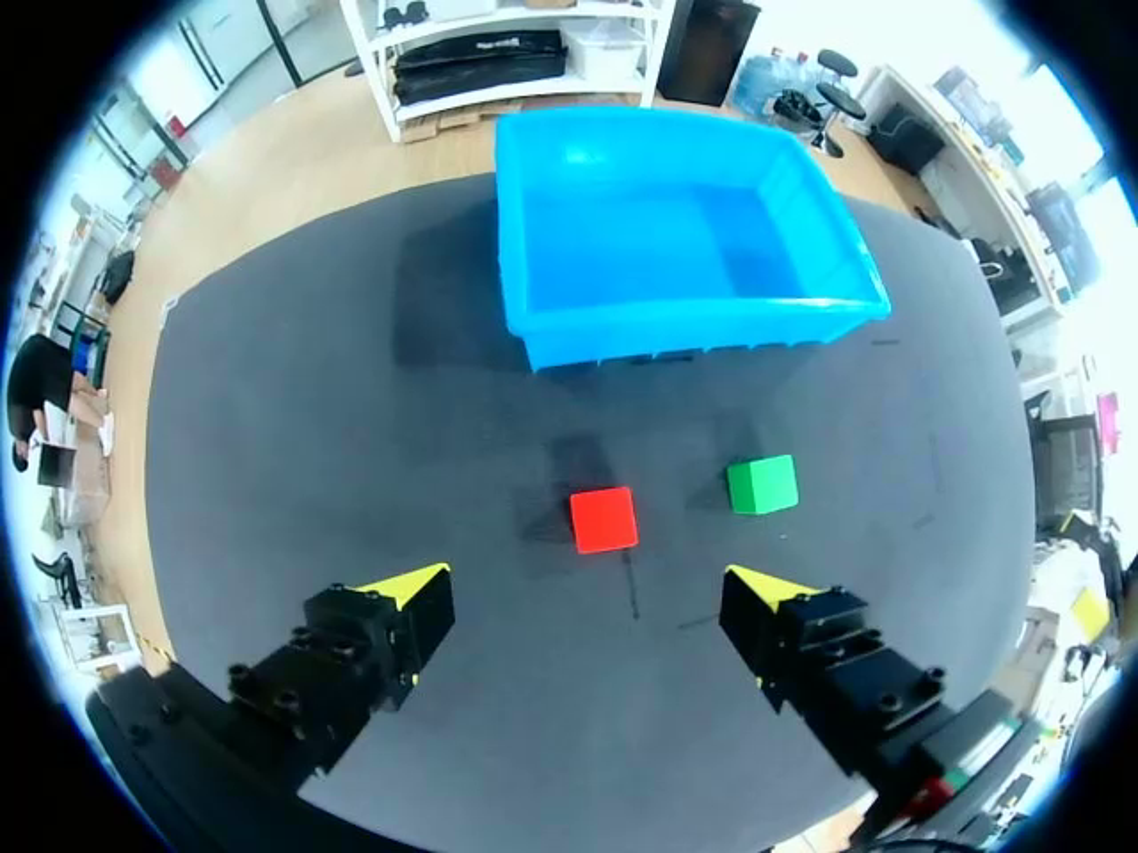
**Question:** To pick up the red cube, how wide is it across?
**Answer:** My estimate is 0.031 metres.

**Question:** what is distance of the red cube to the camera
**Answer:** I'd estimate 0.177 metres.

